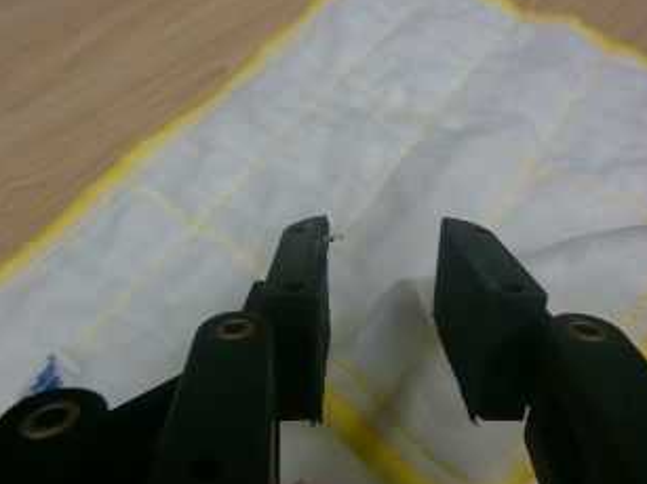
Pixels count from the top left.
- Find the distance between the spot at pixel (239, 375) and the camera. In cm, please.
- 6.1 centimetres
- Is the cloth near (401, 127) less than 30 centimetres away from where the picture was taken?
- Yes
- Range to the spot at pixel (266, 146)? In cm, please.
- 18.9 centimetres
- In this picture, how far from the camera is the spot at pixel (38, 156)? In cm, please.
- 19.4 centimetres
